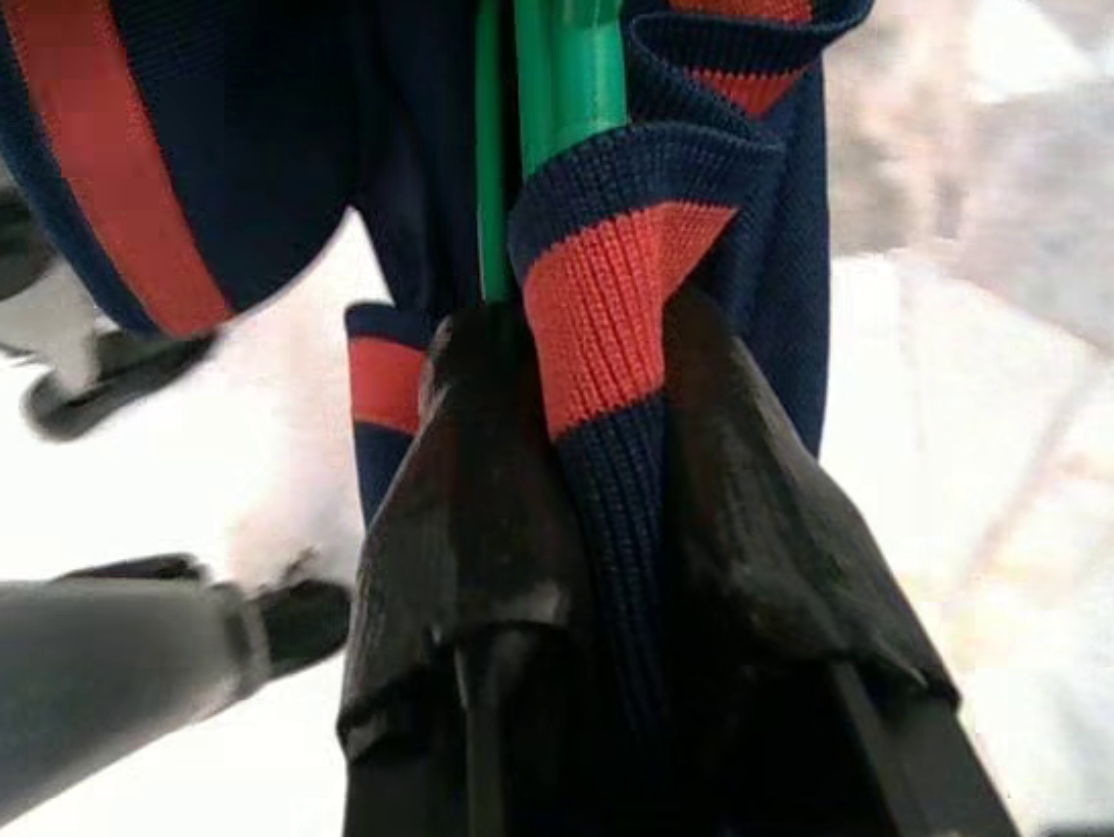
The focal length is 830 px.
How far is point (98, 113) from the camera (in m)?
0.100
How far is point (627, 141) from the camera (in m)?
0.061
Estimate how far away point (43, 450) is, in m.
0.728
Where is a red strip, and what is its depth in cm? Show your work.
Location: (66, 41)
Edge pixels: (44, 123), (136, 90)
Span in pixels = sqrt((136 - 44)^2 + (123 - 90)^2) = 98 px
True span ≈ 1.1 cm
Depth = focal length * true span / span in pixels = 830 * 1.1 / 98 = 9.3 cm
